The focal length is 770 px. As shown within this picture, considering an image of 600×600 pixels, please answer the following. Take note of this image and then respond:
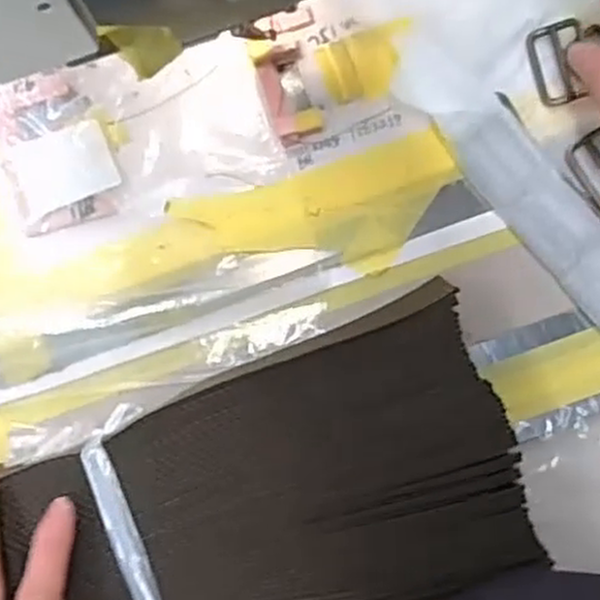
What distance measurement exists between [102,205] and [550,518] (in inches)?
11.23

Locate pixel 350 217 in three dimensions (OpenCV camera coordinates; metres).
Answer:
(0.027, -0.043, 0.415)

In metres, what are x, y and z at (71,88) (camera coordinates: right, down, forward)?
(-0.123, -0.113, 0.436)

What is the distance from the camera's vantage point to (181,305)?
0.410 meters

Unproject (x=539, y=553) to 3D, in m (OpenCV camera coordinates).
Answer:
(0.114, 0.121, 0.354)

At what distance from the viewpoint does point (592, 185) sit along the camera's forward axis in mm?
406

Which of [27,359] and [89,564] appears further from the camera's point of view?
[27,359]

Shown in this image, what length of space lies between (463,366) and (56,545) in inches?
7.99

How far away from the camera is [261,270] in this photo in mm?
411

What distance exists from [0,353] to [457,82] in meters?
0.275

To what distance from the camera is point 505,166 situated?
398 millimetres

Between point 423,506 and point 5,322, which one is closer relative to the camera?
point 423,506

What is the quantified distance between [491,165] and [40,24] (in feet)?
0.736

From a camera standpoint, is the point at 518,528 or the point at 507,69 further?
the point at 507,69

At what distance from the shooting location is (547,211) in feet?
1.286

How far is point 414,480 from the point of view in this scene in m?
0.365

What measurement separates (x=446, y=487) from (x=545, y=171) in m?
0.168

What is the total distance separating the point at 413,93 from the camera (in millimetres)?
403

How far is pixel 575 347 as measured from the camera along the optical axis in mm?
395

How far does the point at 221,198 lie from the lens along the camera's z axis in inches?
16.54
